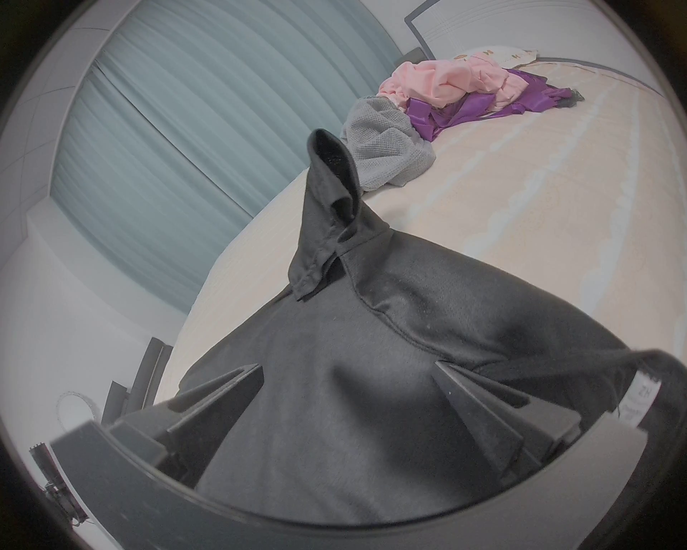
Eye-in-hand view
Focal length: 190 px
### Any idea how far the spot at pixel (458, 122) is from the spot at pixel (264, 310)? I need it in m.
The distance is about 0.429 m.

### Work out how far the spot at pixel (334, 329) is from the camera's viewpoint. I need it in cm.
14.5 cm or so.

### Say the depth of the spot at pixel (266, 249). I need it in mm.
416 mm from the camera.

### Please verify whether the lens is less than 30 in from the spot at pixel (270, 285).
Yes.

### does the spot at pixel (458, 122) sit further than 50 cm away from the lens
No.

